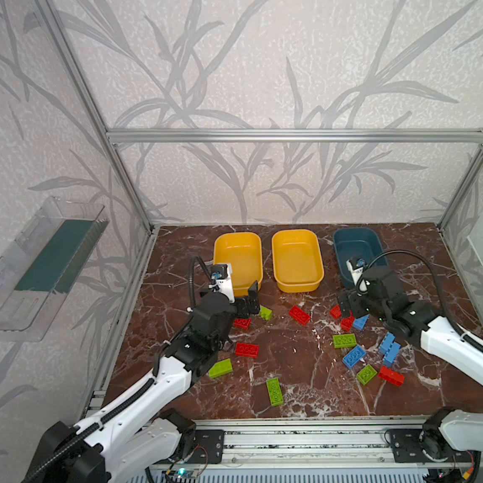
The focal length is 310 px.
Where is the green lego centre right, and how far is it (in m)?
(340, 341), 0.909 m
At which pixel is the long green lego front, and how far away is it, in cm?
(275, 391), 81.8 cm
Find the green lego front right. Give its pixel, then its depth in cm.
(368, 373), 85.1 cm
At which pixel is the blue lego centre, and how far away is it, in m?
(354, 356), 0.883 m
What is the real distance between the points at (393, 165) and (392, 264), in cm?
34.5
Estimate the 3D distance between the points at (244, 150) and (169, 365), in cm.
71.9
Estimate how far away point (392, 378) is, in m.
0.837
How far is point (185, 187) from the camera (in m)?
1.132
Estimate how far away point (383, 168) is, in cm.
108.7
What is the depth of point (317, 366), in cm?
88.0
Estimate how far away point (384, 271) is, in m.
0.635
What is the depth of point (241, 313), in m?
0.729
